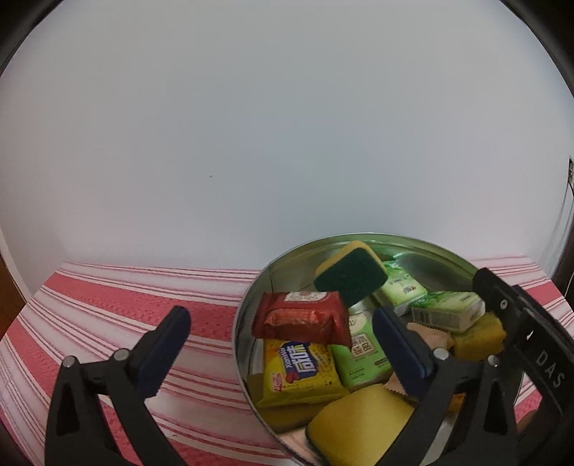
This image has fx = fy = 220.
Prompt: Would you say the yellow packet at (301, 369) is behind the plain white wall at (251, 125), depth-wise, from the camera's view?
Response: no

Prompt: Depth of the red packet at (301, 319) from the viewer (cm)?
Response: around 17 cm

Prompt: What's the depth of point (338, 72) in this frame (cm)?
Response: around 21 cm

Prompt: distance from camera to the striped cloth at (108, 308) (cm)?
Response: around 27 cm

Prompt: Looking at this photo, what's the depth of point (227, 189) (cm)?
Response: around 31 cm

